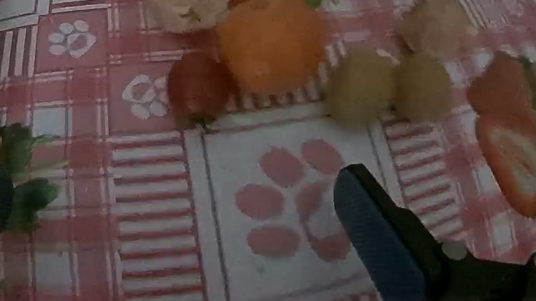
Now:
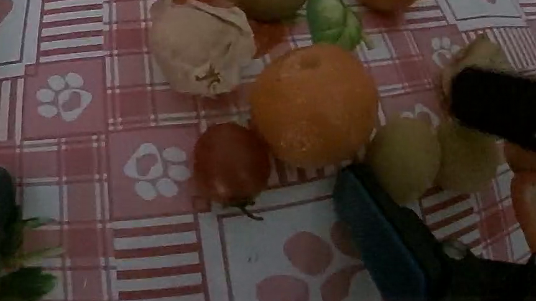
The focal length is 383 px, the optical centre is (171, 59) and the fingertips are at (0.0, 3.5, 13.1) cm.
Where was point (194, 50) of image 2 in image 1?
out of view
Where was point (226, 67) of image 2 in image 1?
[205, 10]
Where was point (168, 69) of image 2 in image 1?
[159, 16]
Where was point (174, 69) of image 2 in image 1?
[163, 13]
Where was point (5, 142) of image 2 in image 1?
[20, 77]
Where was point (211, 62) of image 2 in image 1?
[191, 4]
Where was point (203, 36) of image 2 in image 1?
out of view
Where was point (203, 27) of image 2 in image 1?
out of view
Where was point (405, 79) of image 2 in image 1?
[367, 28]
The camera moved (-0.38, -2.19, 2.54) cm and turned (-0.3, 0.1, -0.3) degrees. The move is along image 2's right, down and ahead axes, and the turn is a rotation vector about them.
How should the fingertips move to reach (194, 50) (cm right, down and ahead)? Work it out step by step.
Same point in image 1: out of view, so can't triangulate
Estimated depth ≈ 11.1 cm
Right of the camera = (x − centre x) × depth / focal length = (194 − 171) × 11.1 / 383 = 0.7 cm
Down from the camera = (y − centre y) × depth / focal length = (50 − 59) × 11.1 / 383 = -0.3 cm
From the fingertips = (right, down, depth) − fingertips = (0.7, -0.3, 11.1) − (0.0, 3.5, 13.1) = (0.7, -3.8, -2.0) cm
Would closing now pinch that exact spot? no
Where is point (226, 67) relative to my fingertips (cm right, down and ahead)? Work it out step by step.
Same point in image 1: (205, 10)
Lens distortion: small
With the camera's turn undone = (205, 10) rotated by (0.3, -0.1, 0.3) degrees = (205, 8)
Disparity in y = 8 − 67 = -59 px
Pixels from centre = 8 − 59 = -51 px
Depth = (focal length × move down − pixels from centre × move ahead) / disparity = (383 × (-2.19) − (-51) × 2.54) / (-59) = (-838.77 − (-129.54)) / (-59) = -709.23 / (-59) = 12.0 cm
Right of the camera = (x − centre x) × depth / focal length = (226 − 171) × 12.0 / 383 = 1.7 cm
Down from the camera = (y − centre y) × depth / focal length = (67 − 59) × 12.0 / 383 = 0.3 cm
From the fingertips = (right, down, depth) − fingertips = (1.7, 0.3, 12.0) − (0.0, 3.5, 13.1) = (1.7, -3.2, -1.1) cm
Would closing now pinch that exact spot? no
